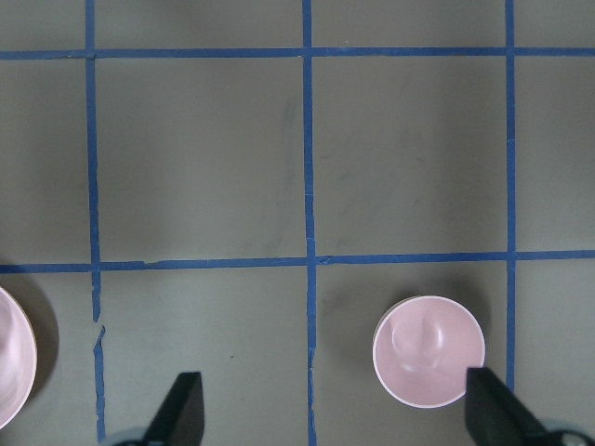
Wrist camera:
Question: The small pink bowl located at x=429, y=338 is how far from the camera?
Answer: Roughly 0.501 metres

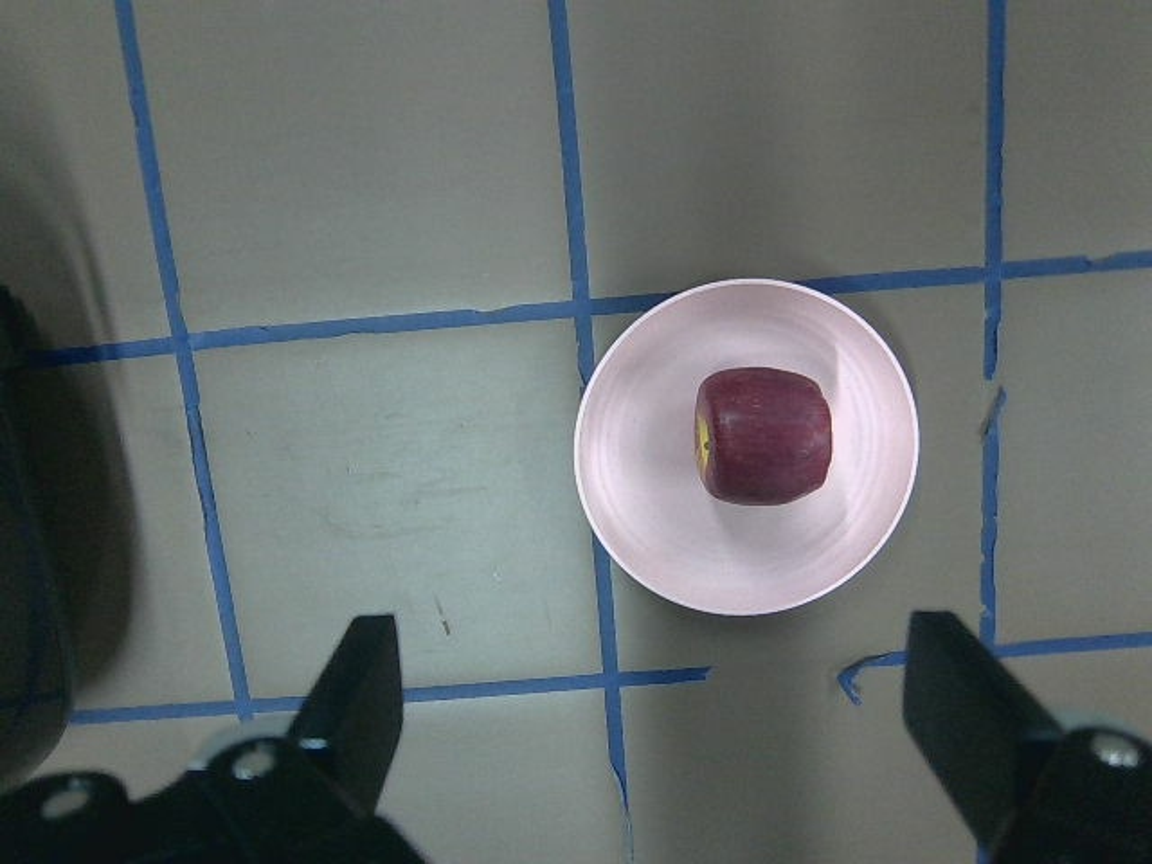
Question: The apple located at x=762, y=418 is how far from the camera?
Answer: Roughly 0.427 metres

